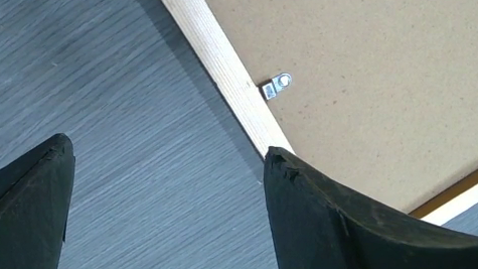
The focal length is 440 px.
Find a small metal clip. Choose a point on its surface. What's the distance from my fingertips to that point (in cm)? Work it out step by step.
Where the fingertips would meet: pixel (168, 152), depth ~ 14.9 cm
Small metal clip: pixel (274, 87), depth ~ 21.3 cm
Ahead = object depth - fingertip depth = 21.3 - 14.9 = 6.4 cm
Right of the fingertips ~ 5.0 cm
Down from the fingertips ~ -2.4 cm
Total distance = sqrt(ahead**2 + right**2 + down**2) = sqrt(6.4**2 + 5.0**2 + (-2.4)**2) = 8.5 cm
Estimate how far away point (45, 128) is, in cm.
20.7
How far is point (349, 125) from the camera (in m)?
0.230
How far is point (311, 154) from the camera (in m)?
0.233
